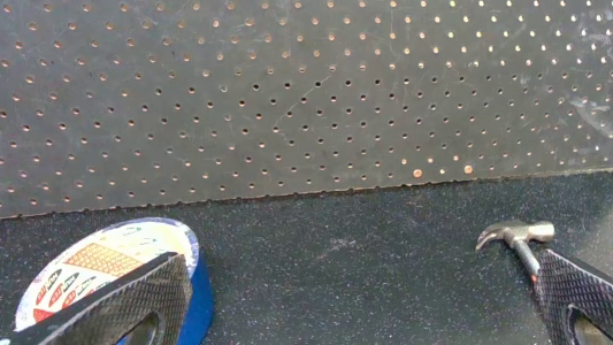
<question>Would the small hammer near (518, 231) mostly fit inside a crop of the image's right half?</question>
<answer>yes</answer>
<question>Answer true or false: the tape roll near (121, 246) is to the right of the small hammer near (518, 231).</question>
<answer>false</answer>
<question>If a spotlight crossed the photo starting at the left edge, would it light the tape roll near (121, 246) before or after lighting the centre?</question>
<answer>before</answer>
